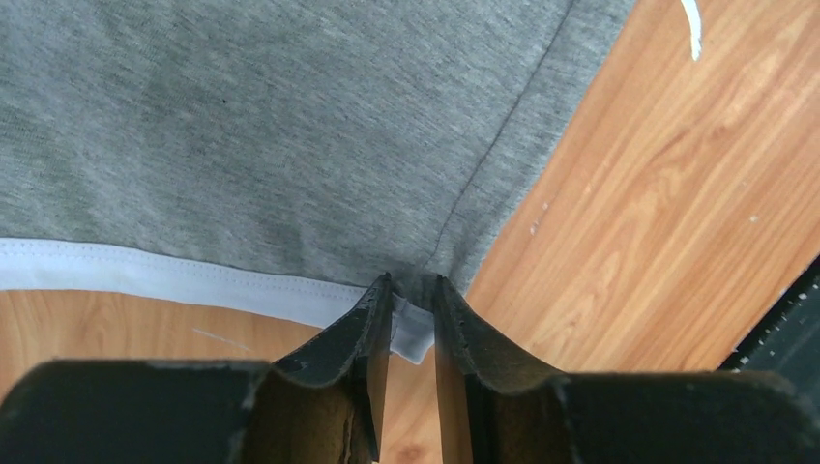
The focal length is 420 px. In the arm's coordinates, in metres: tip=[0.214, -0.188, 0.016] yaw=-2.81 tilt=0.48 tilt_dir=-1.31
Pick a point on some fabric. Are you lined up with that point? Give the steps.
Fabric: at (306, 139)
Going straight down, the gripper lands at: (413, 280)
Gap right in the picture ≈ -0.034 m
Gap up in the picture ≈ 0.051 m
Picture right, in the arm's axes = (cos(yaw), sin(yaw)) = (cos(-2.81), sin(-2.81)) = (-0.946, -0.326)
Picture up, in the arm's axes = (-sin(yaw), cos(yaw)) = (0.326, -0.946)
Move = gap right * picture right + gap up * picture up = -0.034 * (-0.946, -0.326) + 0.051 * (0.326, -0.946) = (0.049, -0.037) m
Goal = tip + move = (0.214, -0.188) + (0.049, -0.037) = (0.263, -0.225) m
Distance to move = sqrt(0.049^2 + (-0.037)^2) = 0.061 m
Lined up (within 0.02 m)? 0.061 >= 0.02, so no
